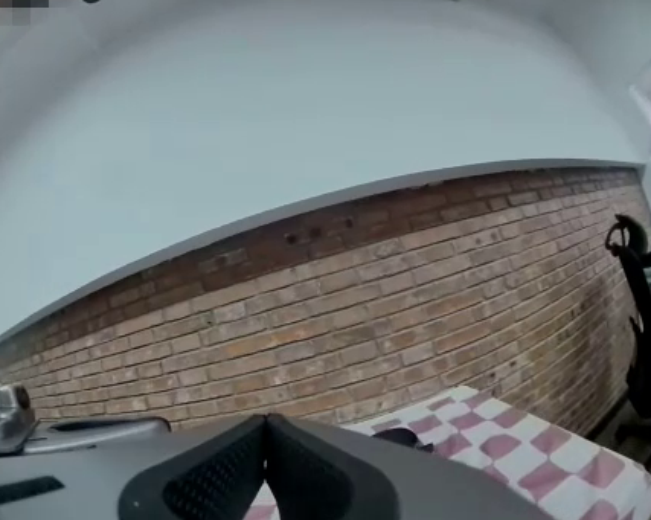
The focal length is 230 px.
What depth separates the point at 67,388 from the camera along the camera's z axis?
1.685ft

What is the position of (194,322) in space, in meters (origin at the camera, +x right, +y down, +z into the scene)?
(-0.428, 0.198, 0.655)

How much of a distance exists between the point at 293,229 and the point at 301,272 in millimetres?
144

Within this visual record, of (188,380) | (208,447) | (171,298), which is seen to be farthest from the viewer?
(171,298)

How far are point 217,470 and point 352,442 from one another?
4.7 cm

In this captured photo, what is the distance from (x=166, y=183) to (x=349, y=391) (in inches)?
34.16

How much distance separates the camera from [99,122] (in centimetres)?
64.8

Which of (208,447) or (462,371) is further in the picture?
(462,371)

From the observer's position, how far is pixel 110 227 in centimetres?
55.9

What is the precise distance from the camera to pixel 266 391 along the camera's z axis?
62.5cm

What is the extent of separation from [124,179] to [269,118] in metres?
0.529

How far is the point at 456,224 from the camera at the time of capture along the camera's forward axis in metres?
0.816

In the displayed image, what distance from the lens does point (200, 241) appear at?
62.6 centimetres

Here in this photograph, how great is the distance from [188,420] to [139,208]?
740mm

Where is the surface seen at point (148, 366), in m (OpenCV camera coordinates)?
(-0.615, 0.364, 0.598)

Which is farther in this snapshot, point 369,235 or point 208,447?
point 369,235

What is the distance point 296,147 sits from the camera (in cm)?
66.9

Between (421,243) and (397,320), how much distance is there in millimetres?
271

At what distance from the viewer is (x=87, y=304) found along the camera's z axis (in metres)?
0.621

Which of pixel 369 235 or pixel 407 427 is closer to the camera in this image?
pixel 407 427

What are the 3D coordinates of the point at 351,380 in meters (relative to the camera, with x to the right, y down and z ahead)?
(0.092, 0.365, 0.658)

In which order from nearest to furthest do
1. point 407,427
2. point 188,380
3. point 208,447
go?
point 208,447 → point 407,427 → point 188,380

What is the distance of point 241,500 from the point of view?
0.178 ft
